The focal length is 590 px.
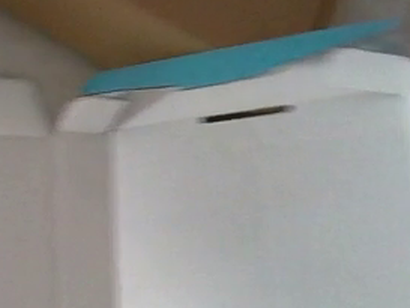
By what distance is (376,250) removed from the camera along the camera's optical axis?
0.781 ft

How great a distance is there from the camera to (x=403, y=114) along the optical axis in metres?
0.246

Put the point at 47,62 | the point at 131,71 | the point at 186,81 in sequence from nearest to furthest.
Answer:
the point at 186,81 < the point at 131,71 < the point at 47,62

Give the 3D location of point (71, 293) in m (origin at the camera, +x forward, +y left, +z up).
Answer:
(0.254, 0.059, -0.062)

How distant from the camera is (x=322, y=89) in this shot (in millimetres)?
250

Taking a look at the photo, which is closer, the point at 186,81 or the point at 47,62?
the point at 186,81

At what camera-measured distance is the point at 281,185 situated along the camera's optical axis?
0.833ft

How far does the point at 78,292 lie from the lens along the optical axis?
10.07 inches

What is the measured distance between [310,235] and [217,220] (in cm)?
4.0

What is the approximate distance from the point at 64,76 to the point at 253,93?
0.305 feet

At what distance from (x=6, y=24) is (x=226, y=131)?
0.381 ft

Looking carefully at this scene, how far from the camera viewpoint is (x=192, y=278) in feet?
0.843

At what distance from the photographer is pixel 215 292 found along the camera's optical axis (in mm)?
251

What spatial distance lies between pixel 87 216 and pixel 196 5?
0.345 feet

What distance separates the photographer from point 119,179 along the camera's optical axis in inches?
10.86

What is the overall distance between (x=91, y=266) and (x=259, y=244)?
75mm

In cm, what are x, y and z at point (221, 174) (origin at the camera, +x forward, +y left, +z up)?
(26.3, -0.7, -0.9)

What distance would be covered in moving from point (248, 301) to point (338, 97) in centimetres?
9.3

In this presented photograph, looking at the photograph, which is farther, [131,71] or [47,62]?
[47,62]

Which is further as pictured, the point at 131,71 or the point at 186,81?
the point at 131,71

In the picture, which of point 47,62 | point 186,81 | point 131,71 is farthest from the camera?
point 47,62

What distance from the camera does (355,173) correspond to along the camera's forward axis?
24.7 cm

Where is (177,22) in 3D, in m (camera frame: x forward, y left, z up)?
(0.251, 0.012, 0.055)
